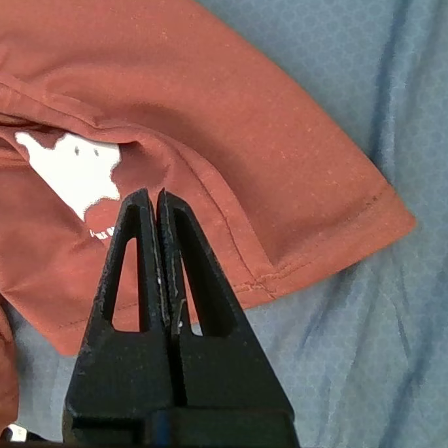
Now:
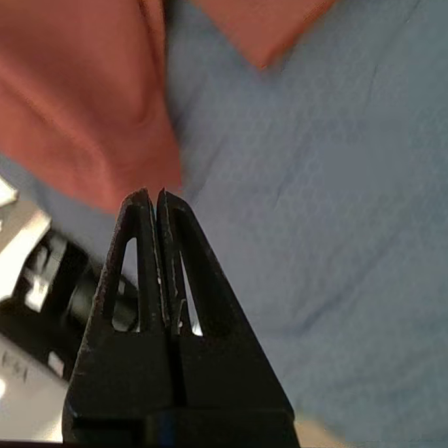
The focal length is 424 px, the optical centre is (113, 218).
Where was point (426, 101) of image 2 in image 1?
hidden
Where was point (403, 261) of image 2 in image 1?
hidden
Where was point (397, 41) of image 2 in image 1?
hidden
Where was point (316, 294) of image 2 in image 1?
hidden
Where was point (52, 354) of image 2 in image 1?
out of view
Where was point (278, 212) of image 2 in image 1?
hidden
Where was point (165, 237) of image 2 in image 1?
on the gripper
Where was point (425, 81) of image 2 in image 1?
hidden
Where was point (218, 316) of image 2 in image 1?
on the gripper
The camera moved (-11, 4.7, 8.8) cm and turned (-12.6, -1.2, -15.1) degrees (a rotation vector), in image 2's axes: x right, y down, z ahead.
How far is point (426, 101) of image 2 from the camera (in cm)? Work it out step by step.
In image 1: hidden, so can't triangulate
Depth by eye ≈ 20.8 cm
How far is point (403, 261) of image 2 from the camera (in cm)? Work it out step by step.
In image 1: hidden, so can't triangulate
Depth by eye ≈ 22.6 cm
